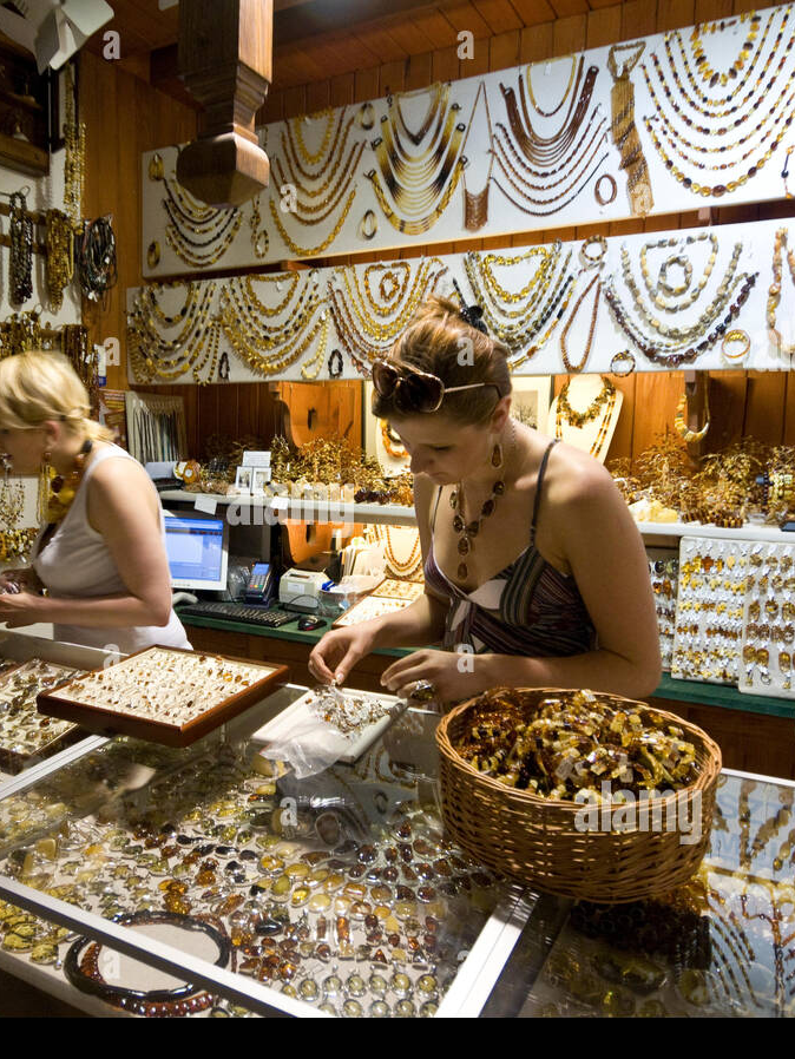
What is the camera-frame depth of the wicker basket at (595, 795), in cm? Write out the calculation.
Edges: (439, 788), (716, 788)
Actual span parallel to the image plane ≈ 36.6 cm
Span in the image = 716 - 439 = 277 px
Focal length ≈ 780 px
Depth = focal length × actual span / span in the image = 780 × 36.6 / 277 = 103.1 cm
